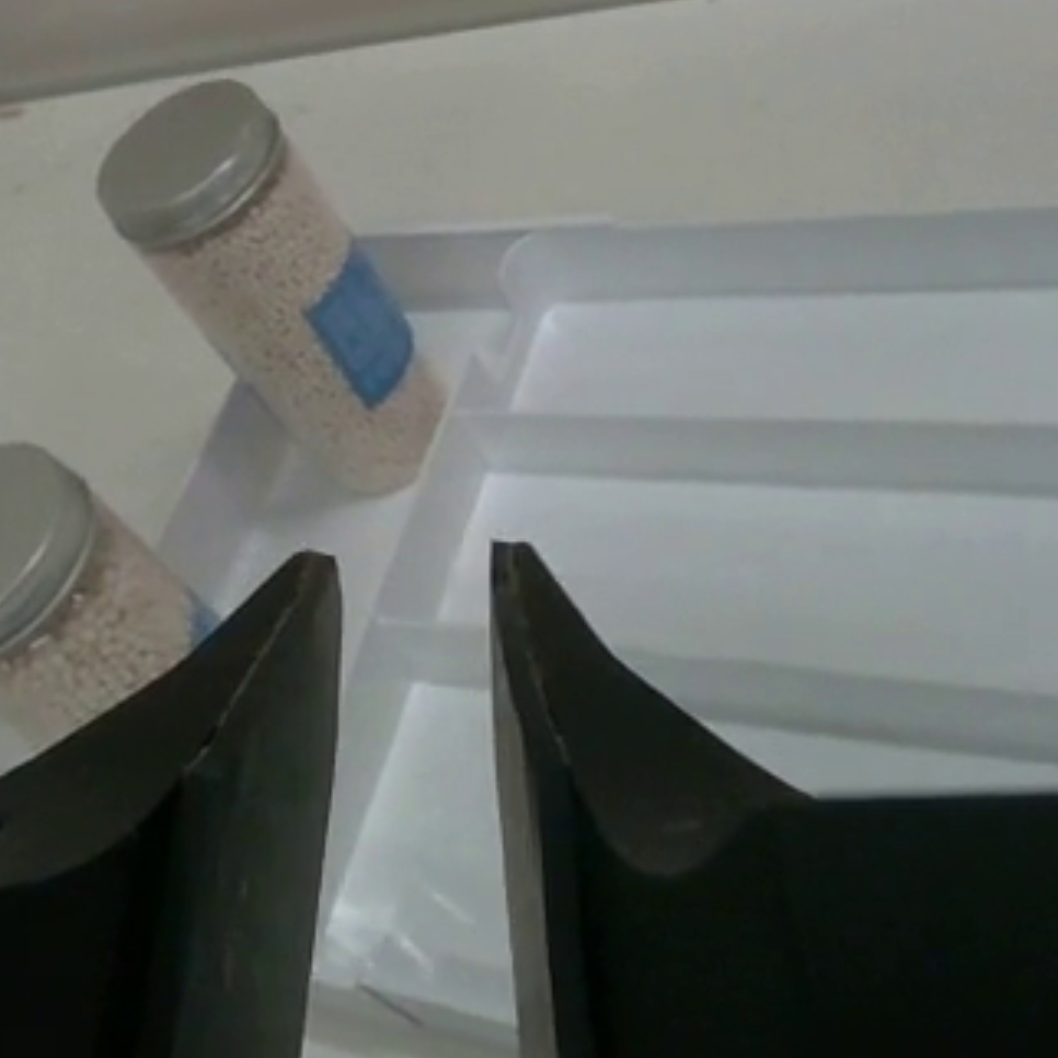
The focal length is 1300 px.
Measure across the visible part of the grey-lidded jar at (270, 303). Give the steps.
Physical span ≈ 5.5 cm
Edges: (218, 347), (350, 238)
Span in the image = √((350 − 218)² + (347 − 238)²) = 171 px
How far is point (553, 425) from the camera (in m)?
0.428
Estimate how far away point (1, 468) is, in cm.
32.1
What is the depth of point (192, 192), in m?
0.373
